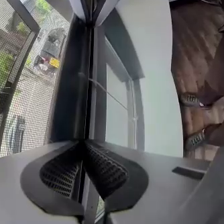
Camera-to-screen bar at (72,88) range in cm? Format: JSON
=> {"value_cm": 11.8}
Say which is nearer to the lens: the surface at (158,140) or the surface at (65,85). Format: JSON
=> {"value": "surface at (65,85)"}
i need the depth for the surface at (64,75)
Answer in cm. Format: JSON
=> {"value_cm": 11.0}
